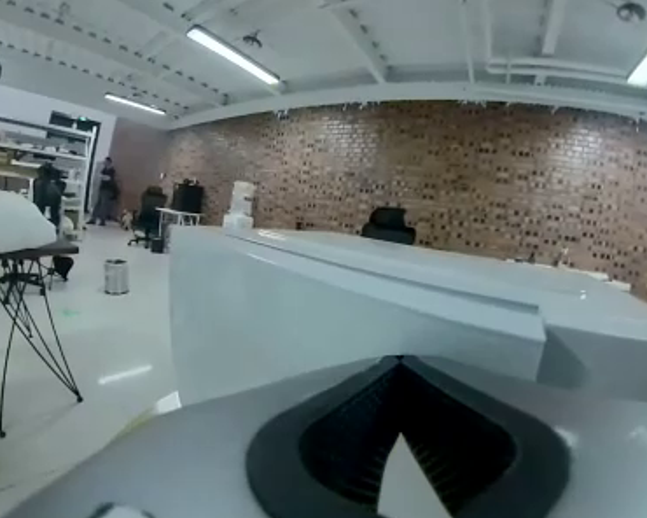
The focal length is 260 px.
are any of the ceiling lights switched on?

Yes, the ceiling lights in view are lit.

depth from camera for the brick wall located at x=446, y=165
Reply in plain English.

The brick wall located at x=446, y=165 sits 2.4 m from the camera.

Depth-wise, the surface at x=549, y=91 or the surface at x=427, y=81: which comes first? Reply in plain English.

Of the surface at x=549, y=91 and the surface at x=427, y=81, the shallower in depth is the surface at x=549, y=91.

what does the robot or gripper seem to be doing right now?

No clear task is visible; the gripper is just facing a white counter-like surface with nothing obvious in its grasp.

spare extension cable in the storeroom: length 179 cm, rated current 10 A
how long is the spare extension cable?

The spare extension cable is 179 cm long.

depth check: the surface at x=562, y=219 vs the surface at x=385, y=67, which is farther
Reply in plain English.

Between the surface at x=562, y=219 and the surface at x=385, y=67, the object deeper in the scene is the surface at x=385, y=67.

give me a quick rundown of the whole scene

It's an indoor workspace with a glossy white floor, a white ceiling with strip lights and a long brick wall at the back. A big white counter-like piece fills the middle, with dark chairs beyond it and shelves off to the left. Part of the gripper, grey with a dark opening, shows along the bottom edge.

